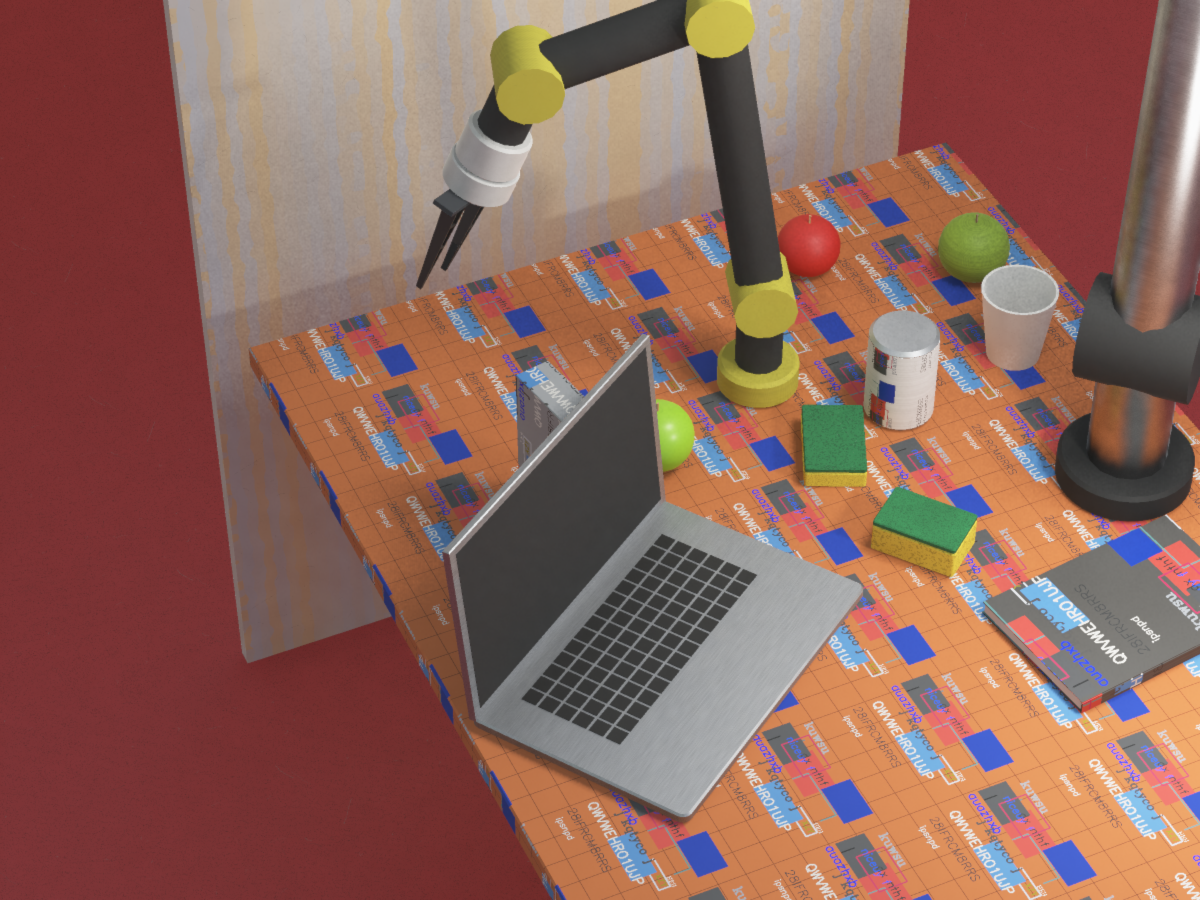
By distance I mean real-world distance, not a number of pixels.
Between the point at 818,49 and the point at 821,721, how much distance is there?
978 mm

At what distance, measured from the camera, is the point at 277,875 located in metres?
3.64

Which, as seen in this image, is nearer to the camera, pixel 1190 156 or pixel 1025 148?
pixel 1190 156

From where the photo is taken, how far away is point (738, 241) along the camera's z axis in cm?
317.3

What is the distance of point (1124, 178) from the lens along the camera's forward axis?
4.59 m

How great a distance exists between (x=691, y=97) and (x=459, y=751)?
2.763 feet

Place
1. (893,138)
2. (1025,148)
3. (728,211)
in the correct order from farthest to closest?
(1025,148) > (893,138) > (728,211)

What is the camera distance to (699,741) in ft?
9.68

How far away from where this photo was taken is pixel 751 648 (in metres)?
3.04

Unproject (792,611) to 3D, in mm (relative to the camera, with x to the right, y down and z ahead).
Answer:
(190, 160, 3074)

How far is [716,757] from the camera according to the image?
2936mm

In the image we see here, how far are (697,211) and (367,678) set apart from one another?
0.71 metres

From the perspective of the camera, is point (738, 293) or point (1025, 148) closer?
point (738, 293)

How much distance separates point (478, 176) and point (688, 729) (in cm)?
58.2

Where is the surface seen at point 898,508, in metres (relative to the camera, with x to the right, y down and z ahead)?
(0.301, 0.059, 3.139)

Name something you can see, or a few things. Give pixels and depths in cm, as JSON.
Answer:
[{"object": "can", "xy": [901, 370], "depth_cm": 321.9}, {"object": "sponge", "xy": [924, 531], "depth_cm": 311.5}]

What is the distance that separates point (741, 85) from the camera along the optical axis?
9.957 ft

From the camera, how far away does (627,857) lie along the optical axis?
2864 mm
